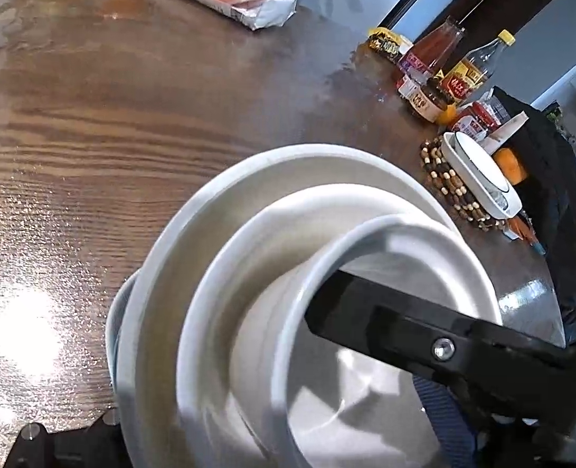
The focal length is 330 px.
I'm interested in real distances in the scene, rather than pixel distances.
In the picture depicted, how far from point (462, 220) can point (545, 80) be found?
2611 mm

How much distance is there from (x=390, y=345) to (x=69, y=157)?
0.210 m

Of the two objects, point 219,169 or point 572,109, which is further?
point 572,109

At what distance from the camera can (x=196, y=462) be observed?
2.42 inches

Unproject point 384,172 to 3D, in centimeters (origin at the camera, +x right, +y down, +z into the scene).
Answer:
(3.4, -2.2, 11.0)

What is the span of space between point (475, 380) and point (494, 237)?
45.6 cm

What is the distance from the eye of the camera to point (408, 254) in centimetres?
10.6

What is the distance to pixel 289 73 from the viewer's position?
1.205ft

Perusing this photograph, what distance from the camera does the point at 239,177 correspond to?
0.089m

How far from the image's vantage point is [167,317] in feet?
0.246

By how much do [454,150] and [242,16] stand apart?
0.349m

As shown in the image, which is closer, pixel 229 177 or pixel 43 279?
pixel 229 177

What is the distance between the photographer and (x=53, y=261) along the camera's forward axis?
0.137m

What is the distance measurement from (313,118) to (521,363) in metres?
0.319

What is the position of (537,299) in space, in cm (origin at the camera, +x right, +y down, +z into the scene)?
(40.7, 9.7, 40.5)

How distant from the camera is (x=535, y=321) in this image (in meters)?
0.359

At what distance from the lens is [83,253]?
0.147 m

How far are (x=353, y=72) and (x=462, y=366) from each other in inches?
20.78

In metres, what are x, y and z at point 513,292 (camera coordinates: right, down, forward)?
(0.310, 0.075, 0.361)

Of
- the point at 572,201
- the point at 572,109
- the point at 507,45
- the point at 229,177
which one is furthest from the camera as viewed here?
the point at 572,109

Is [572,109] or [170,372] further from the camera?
[572,109]

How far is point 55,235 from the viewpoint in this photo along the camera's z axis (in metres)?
0.144

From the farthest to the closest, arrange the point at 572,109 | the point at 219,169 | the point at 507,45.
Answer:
the point at 572,109 → the point at 507,45 → the point at 219,169
